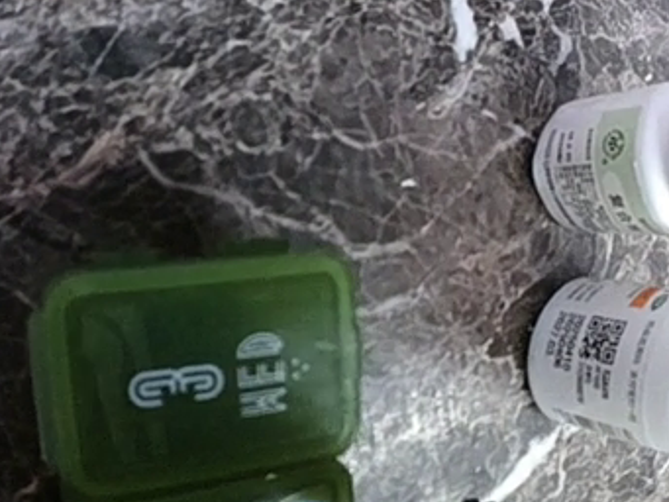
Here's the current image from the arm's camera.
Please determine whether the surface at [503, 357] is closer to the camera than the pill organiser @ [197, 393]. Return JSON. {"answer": false}
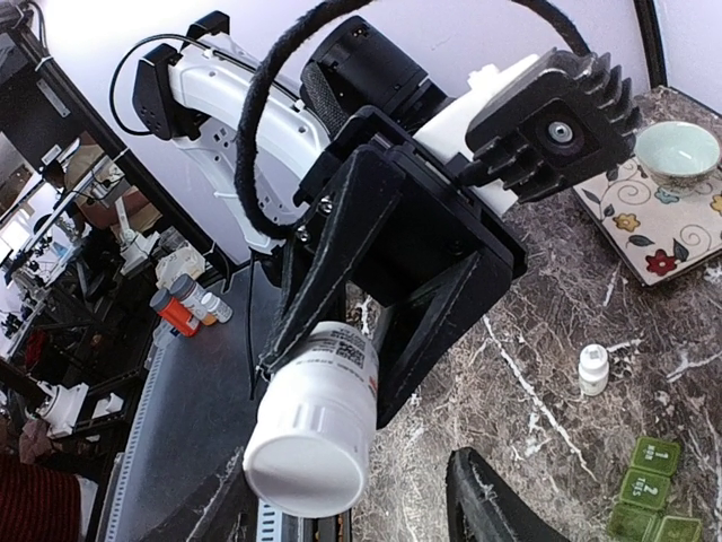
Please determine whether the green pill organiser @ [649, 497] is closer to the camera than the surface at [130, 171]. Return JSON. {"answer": true}
